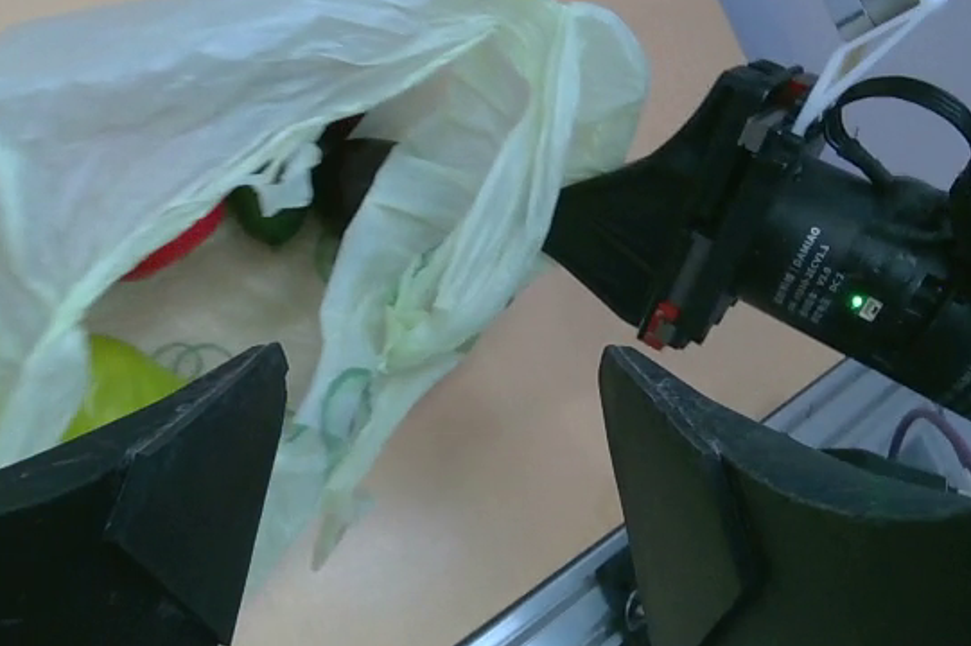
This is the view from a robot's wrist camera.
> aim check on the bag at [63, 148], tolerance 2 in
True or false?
False.
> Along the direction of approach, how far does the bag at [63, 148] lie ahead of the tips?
The bag at [63, 148]: 6.0 cm.
